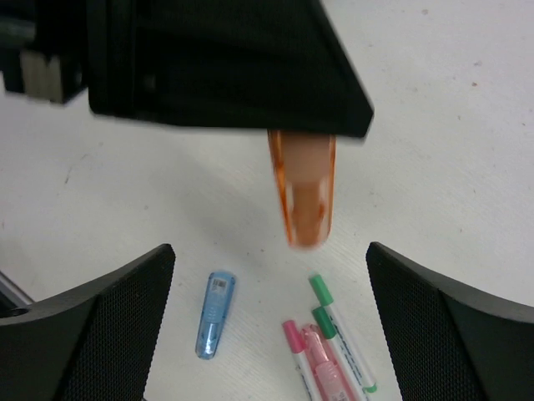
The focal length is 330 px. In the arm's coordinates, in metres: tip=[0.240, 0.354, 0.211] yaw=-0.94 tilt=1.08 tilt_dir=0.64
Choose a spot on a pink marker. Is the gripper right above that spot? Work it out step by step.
Pink marker: at (330, 378)
Going straight down, the gripper lands at: (275, 262)
Gap right in the image ≈ 0.054 m
Gap up in the image ≈ -0.111 m
Image right, in the arm's axes = (cos(yaw), sin(yaw)) = (cos(-0.94), sin(-0.94)) = (0.590, -0.808)
Image up, in the arm's axes = (-sin(yaw), cos(yaw)) = (0.808, 0.590)
Move = gap right × image right + gap up × image up = 0.054 × (0.590, -0.808) + (-0.111) × (0.808, 0.590) = (-0.058, -0.109) m
Target = tip + move = (0.240, 0.354) + (-0.058, -0.109) = (0.182, 0.245) m
Distance to move = √((-0.058)² + (-0.109)²) = 0.123 m
Lined up (within 0.02 m)? 0.123 ≥ 0.02, so no
